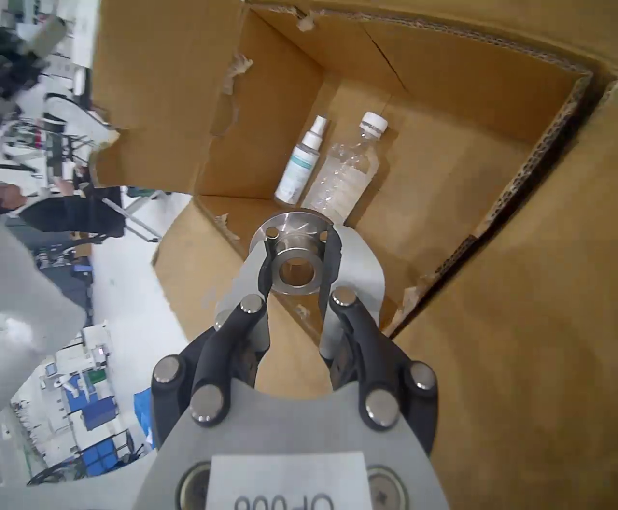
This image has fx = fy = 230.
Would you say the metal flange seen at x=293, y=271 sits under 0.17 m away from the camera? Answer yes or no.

yes

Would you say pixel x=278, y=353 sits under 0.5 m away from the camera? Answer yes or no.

yes

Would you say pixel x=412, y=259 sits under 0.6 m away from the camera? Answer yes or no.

yes

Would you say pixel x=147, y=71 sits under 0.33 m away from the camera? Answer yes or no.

yes

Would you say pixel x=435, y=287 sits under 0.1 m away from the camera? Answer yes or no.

no

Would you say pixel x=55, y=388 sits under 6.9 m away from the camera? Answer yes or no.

yes

